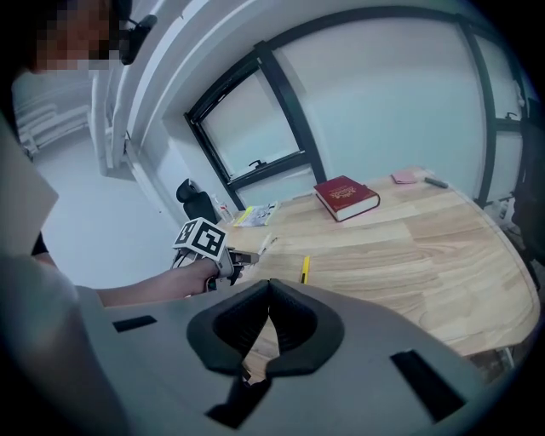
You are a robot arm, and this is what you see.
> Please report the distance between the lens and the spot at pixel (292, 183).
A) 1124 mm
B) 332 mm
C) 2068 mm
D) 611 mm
A
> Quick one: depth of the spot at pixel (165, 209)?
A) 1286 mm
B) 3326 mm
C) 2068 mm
A
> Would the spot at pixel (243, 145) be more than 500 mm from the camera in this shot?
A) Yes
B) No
A
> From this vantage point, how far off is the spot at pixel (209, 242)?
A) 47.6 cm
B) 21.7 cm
B
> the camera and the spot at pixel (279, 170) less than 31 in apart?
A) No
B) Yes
A
